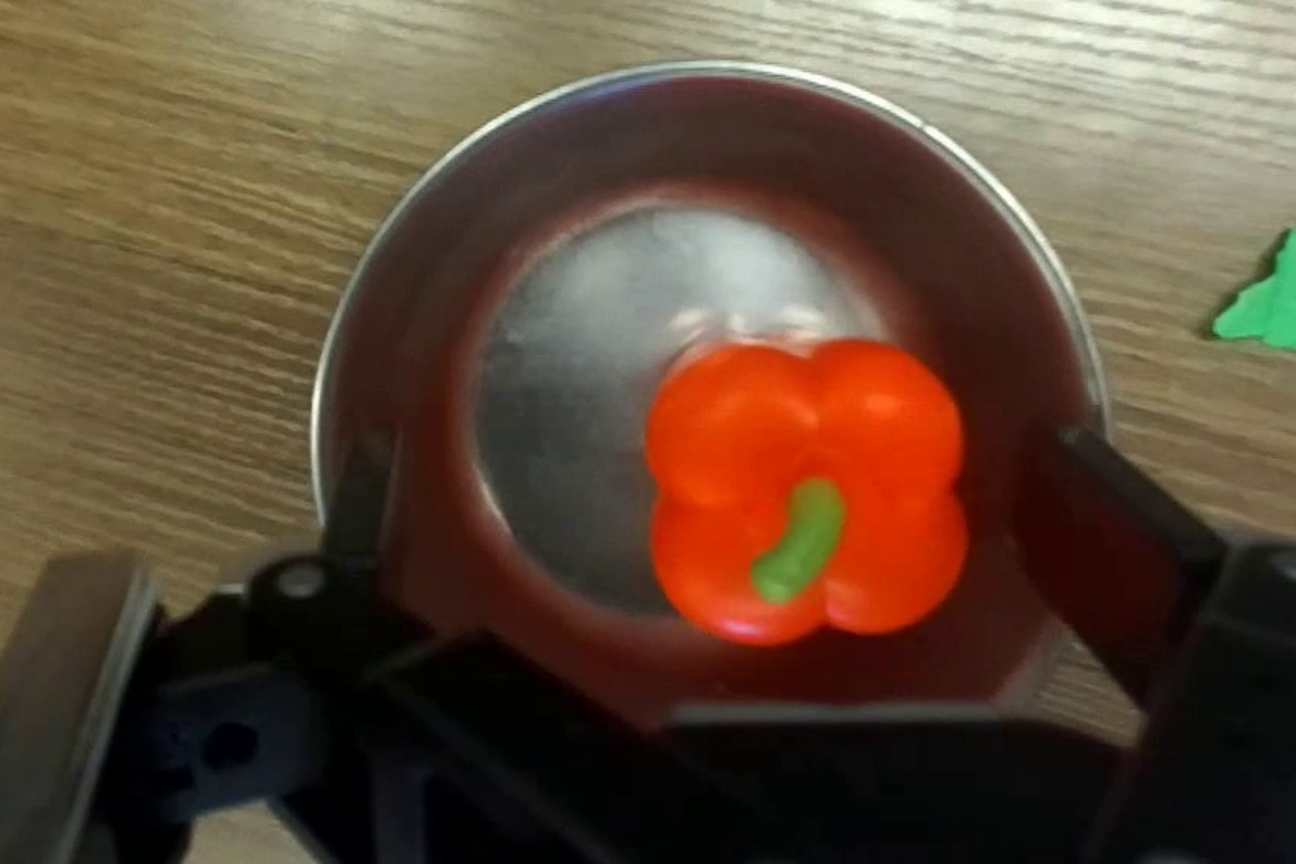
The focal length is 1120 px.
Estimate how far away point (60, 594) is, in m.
0.109
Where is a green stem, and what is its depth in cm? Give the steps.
Location: (788, 566)
Endpoints: (769, 599), (833, 484)
Size in pixels = √((833 − 769)² + (599 − 484)²) = 132 px
Actual size ≈ 2.0 cm
Distance = focal length × actual size / size in pixels = 1120 × 2.0 / 132 = 17.0 cm
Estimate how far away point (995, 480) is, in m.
0.190
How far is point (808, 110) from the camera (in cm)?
18.6
